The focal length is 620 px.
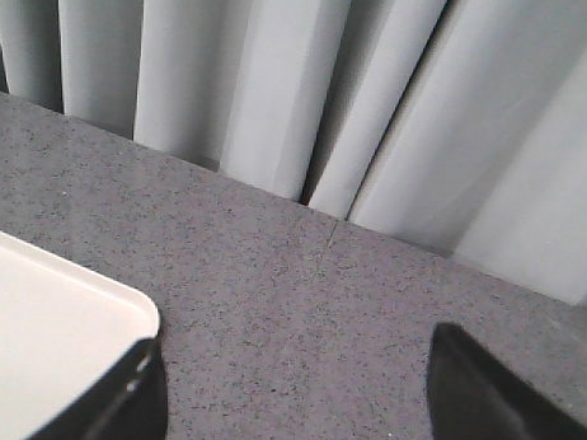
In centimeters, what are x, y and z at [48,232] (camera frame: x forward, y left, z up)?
(54.4, 21.2, -1.0)

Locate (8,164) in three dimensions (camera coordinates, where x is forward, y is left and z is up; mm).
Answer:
(593, 269, 52)

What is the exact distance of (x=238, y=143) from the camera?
640mm

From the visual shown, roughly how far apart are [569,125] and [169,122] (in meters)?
0.378

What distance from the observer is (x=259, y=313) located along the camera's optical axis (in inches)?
20.79

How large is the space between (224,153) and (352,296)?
0.706 ft

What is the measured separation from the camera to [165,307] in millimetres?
512

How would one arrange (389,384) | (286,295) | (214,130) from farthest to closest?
(214,130) > (286,295) > (389,384)

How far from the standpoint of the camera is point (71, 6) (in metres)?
0.594

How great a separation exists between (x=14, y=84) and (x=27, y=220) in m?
0.203

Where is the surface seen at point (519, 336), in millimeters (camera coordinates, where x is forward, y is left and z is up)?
(569, -203, -104)

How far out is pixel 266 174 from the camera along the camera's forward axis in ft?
2.079

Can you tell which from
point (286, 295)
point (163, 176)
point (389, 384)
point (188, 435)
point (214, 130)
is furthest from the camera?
point (214, 130)

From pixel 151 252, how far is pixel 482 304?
30.7cm

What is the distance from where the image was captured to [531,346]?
0.563 metres

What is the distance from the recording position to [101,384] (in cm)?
9.4

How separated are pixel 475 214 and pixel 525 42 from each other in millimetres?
195

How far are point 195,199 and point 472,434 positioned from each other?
53.8 cm

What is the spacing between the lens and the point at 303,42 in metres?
0.523

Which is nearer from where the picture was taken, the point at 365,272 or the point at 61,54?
the point at 365,272

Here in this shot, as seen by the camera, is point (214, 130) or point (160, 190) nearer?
point (160, 190)

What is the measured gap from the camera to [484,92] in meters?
0.523

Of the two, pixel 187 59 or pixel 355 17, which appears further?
pixel 187 59
